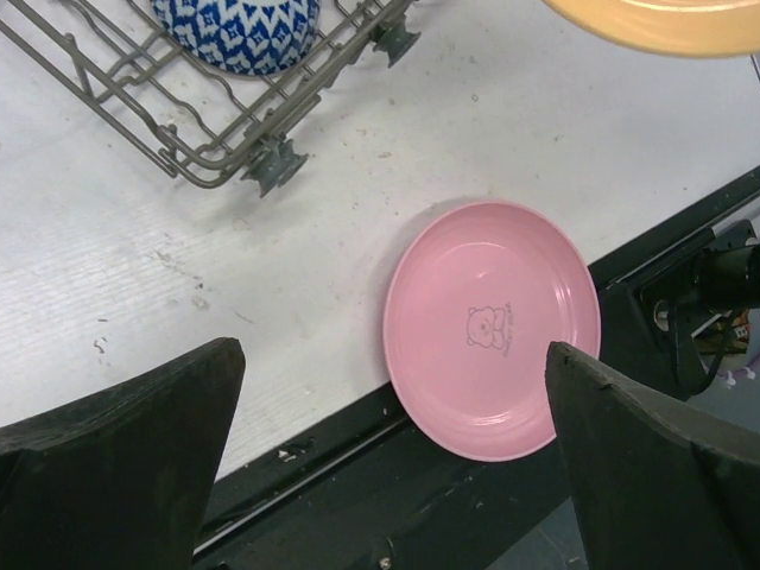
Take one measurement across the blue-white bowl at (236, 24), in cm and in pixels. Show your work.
Physical size ≈ 9.2 cm
Edge pixels: (173, 38), (315, 38)
Size in pixels = 315 − 173 = 142 px
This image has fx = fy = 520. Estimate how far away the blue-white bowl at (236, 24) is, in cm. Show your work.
Depth = focal length × physical size / size in pixels = 520 × 9.2 / 142 = 33.7 cm
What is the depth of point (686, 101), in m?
0.55
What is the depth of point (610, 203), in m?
0.49
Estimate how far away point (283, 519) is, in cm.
34.5
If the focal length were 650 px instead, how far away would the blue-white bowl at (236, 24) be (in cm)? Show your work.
Depth = focal length × physical size / size in pixels = 650 × 9.2 / 142 = 42.1 cm
